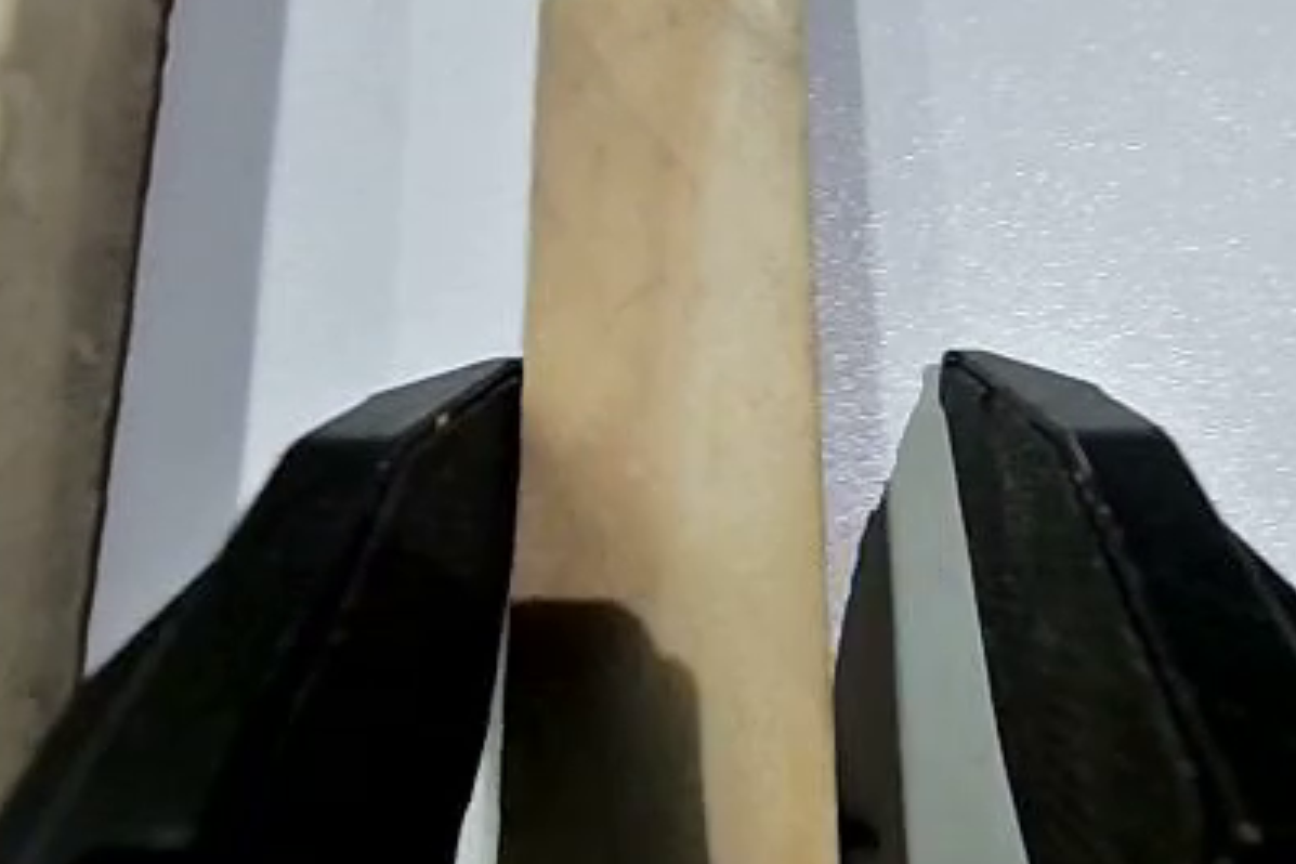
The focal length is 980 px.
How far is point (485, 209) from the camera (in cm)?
12.0
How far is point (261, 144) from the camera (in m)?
0.124
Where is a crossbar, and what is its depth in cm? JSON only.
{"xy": [677, 86], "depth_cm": 10.2}
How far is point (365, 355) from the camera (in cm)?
11.6
